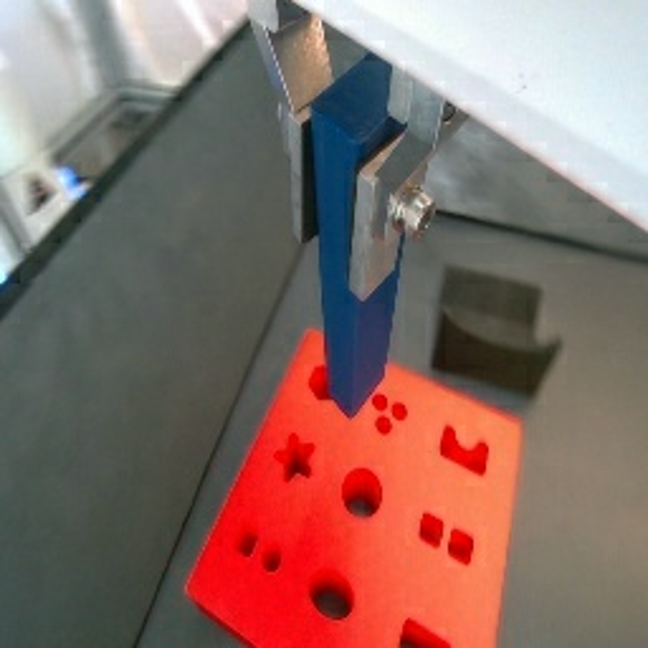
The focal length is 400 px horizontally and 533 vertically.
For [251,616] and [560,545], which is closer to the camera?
[251,616]

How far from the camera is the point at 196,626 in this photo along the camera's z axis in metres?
0.348

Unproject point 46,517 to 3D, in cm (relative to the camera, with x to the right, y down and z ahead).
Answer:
(-21.5, 11.5, 31.3)

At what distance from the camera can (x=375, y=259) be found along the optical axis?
13.0 cm

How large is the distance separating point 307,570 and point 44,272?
0.299 m

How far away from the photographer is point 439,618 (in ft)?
0.982

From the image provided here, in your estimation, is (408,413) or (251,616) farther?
(408,413)

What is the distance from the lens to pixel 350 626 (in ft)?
0.984

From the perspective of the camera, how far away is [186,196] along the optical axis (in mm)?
462

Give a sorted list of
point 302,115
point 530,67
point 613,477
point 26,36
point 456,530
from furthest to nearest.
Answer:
point 26,36, point 613,477, point 456,530, point 302,115, point 530,67

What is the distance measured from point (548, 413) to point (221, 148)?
0.460 metres

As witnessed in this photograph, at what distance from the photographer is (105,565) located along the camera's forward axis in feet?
1.099

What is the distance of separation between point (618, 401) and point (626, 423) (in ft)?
0.074

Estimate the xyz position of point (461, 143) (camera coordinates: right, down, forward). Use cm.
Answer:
(22.2, -21.0, 60.1)

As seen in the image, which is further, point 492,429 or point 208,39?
point 208,39

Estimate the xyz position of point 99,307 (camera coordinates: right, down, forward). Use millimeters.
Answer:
(-205, -13, 373)

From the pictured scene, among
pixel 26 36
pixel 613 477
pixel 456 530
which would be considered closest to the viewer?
pixel 456 530

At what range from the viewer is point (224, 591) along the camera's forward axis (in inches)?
12.43

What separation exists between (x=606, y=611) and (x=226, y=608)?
32.4 centimetres

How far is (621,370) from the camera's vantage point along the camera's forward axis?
0.462 meters

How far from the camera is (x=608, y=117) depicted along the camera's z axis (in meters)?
0.061

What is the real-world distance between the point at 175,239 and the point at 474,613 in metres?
0.393

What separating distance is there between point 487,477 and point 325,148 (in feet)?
1.016
